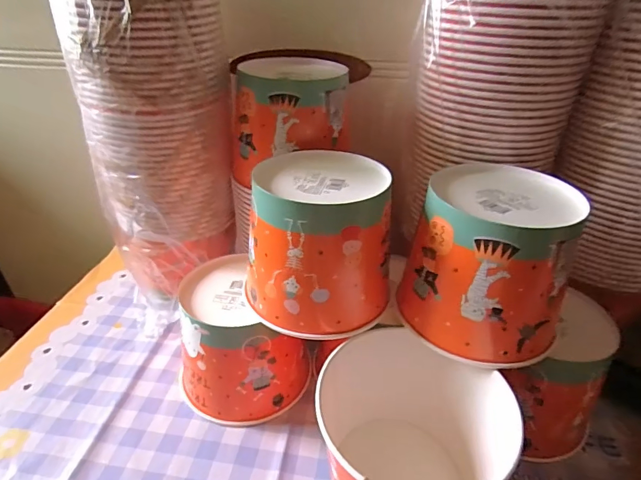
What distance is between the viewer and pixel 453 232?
1.099 ft

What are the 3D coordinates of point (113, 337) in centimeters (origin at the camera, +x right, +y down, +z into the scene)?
(-29.5, 13.9, 57.4)

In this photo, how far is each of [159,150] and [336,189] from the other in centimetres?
21.7

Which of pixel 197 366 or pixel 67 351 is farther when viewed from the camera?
pixel 67 351

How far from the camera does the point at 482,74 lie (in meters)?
0.39

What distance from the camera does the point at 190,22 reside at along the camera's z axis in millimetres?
409

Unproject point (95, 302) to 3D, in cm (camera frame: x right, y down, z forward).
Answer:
(-35.8, 9.9, 64.1)

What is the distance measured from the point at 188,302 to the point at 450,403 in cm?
29.3

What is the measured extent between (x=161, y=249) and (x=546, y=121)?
47.5 centimetres

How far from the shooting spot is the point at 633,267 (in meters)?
0.43

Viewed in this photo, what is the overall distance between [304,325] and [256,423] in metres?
0.16

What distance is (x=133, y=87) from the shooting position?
40.8cm

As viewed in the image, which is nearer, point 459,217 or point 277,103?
point 459,217

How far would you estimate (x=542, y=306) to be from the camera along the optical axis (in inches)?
13.31

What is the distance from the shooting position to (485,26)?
1.206ft

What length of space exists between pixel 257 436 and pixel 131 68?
408 mm

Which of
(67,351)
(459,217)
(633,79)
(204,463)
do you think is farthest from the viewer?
(67,351)

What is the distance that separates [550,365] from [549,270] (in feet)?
0.36

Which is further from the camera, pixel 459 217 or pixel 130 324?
pixel 130 324

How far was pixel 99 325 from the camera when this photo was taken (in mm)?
592

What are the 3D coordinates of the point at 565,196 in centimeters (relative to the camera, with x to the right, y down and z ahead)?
(21.6, -3.8, 35.4)

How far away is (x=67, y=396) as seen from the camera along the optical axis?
488mm

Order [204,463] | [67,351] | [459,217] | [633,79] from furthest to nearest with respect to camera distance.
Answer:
1. [67,351]
2. [204,463]
3. [633,79]
4. [459,217]
